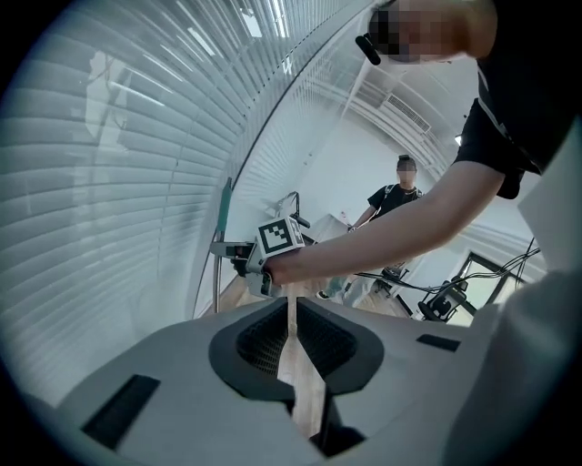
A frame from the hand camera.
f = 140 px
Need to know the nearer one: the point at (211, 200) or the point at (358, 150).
The point at (211, 200)
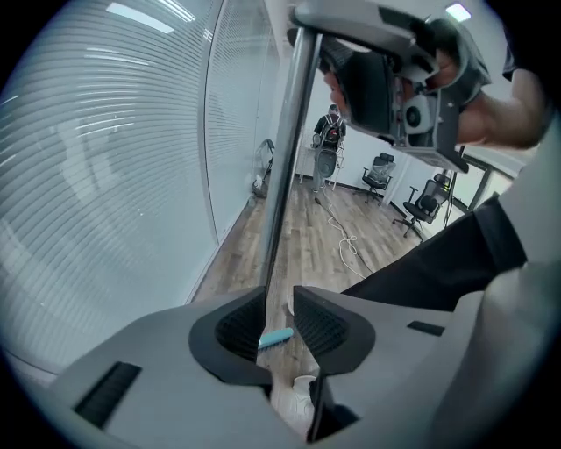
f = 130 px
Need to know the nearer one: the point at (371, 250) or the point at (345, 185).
The point at (371, 250)
